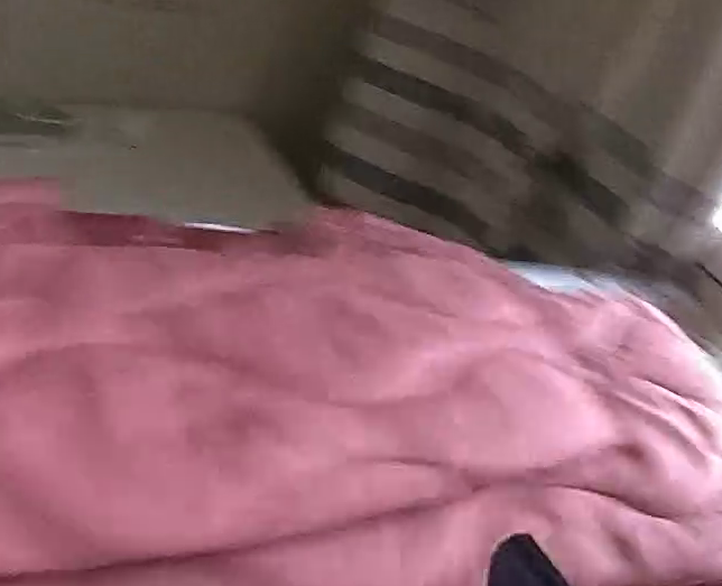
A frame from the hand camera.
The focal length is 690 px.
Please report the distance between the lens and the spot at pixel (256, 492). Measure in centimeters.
about 15.3 centimeters

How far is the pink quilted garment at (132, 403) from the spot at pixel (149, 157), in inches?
about 28.3 inches

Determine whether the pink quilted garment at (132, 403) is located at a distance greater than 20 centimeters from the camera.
nope

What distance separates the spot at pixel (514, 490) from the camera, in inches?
about 7.5 inches

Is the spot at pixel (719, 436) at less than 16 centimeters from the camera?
nope

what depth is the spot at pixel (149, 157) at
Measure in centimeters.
about 81.8 centimeters

